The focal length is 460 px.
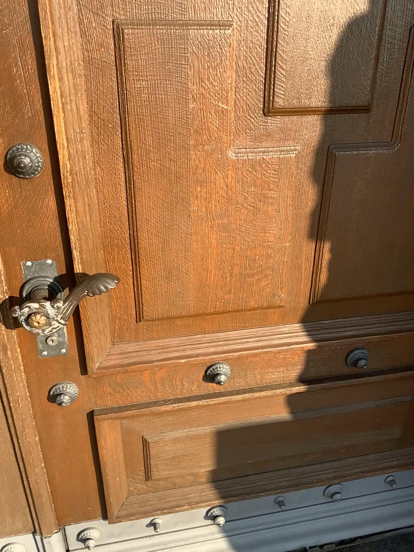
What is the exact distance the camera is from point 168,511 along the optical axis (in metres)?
1.26

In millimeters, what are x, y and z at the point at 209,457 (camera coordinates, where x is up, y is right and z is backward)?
(-503, 8, -1233)

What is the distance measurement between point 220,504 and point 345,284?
730mm

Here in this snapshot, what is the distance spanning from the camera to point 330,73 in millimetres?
861

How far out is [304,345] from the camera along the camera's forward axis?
1.10 m

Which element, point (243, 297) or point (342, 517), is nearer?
point (243, 297)

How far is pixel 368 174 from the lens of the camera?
0.97m

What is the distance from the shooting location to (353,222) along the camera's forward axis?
1.01 meters

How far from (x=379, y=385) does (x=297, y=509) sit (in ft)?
1.52

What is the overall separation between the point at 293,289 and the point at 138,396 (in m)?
0.45

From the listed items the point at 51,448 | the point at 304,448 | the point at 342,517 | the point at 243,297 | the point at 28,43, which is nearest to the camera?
the point at 28,43

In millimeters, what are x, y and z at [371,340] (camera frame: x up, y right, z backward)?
(-178, 415, -1156)

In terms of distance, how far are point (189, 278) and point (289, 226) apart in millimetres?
240

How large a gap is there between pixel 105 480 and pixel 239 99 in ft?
3.18

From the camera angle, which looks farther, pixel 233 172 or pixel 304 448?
pixel 304 448

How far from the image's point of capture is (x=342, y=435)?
1.30 meters

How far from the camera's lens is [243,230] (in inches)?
38.0

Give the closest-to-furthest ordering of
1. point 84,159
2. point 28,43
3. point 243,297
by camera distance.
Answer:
point 28,43, point 84,159, point 243,297

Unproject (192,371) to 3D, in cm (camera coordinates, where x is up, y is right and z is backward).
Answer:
(-24, -3, -110)

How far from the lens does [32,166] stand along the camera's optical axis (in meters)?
0.81

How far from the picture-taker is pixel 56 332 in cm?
93

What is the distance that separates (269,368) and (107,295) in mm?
454

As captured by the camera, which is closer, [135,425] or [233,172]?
[233,172]
